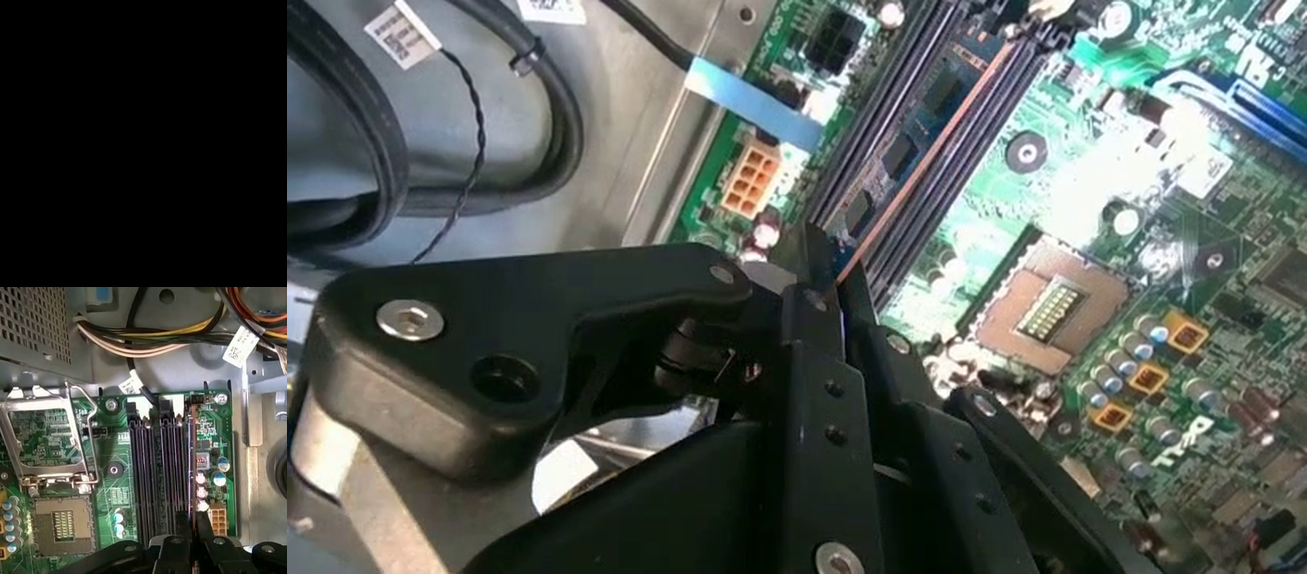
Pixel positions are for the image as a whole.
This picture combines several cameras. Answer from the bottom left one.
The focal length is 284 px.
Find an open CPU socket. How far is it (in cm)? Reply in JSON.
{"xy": [61, 524], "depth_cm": 19.3}
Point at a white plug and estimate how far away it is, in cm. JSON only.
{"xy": [219, 517], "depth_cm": 18.4}
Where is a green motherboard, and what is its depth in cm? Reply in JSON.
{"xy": [112, 493], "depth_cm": 19.2}
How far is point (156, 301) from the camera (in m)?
0.189
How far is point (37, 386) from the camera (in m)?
0.156
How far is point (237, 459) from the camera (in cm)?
19.9
